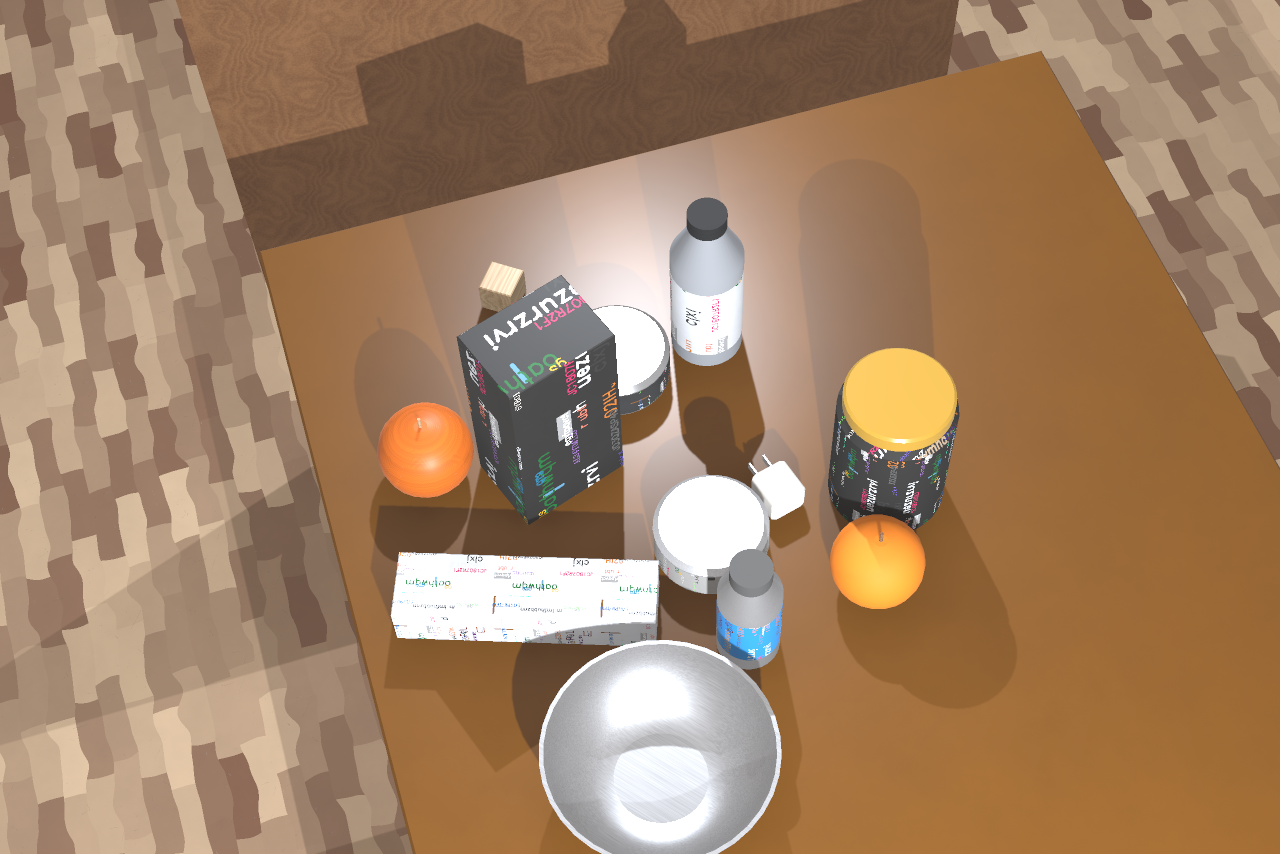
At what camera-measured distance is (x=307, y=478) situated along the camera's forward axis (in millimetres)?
2215

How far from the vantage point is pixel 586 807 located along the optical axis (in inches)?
51.46

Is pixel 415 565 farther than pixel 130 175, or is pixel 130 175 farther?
pixel 130 175

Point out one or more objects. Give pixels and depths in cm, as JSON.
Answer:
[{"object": "bottle", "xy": [706, 286], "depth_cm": 142.5}]

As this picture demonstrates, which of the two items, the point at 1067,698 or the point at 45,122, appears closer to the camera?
the point at 1067,698

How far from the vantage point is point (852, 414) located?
1332 millimetres

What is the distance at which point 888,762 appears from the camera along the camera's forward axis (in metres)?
1.335

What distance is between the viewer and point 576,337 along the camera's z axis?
1321mm

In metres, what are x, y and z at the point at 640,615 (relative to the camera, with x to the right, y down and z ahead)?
(0.000, 0.132, 1.358)

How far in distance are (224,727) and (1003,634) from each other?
985 mm

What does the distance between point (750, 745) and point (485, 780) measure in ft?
0.607

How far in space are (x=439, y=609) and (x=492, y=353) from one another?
0.623 feet

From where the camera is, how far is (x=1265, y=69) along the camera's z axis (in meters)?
2.506

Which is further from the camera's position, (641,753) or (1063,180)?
(1063,180)

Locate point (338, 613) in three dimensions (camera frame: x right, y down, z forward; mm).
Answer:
(-331, 205, 2122)

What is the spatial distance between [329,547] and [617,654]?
2.959 ft

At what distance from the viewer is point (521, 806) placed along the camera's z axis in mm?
1325

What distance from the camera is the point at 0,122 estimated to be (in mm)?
2516
